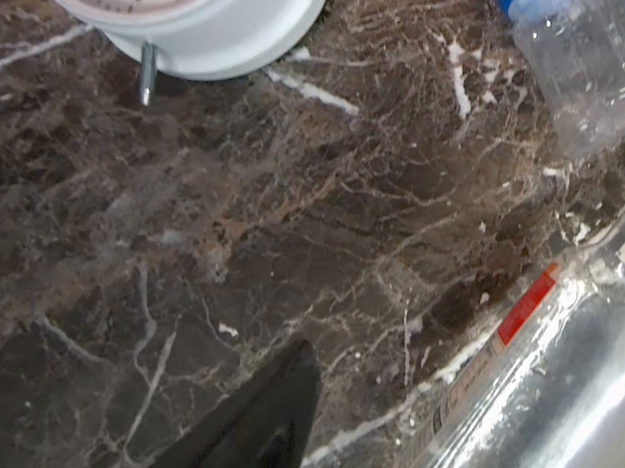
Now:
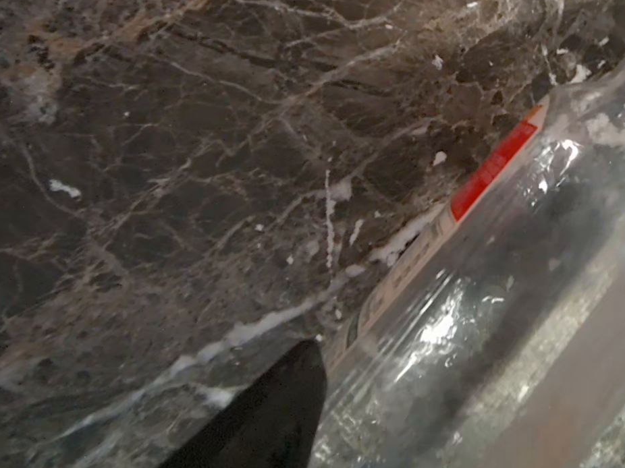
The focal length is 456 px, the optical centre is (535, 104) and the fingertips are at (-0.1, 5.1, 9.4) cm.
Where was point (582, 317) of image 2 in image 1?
[589, 421]
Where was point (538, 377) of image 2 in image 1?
out of view
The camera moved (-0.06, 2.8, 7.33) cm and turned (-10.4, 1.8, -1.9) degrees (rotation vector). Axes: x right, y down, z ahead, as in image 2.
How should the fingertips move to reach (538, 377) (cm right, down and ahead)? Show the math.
Match in image 1: out of view, so can't triangulate
Depth by eye ≈ 10.1 cm
Right of the camera ≈ 0.1 cm
Down from the camera ≈ 5.7 cm
Offset = (right, down, depth) - fingertips = (0.1, 5.7, 10.1) - (-0.1, 5.1, 9.4) = (0.2, 0.6, 0.7) cm
Between the fingers? yes
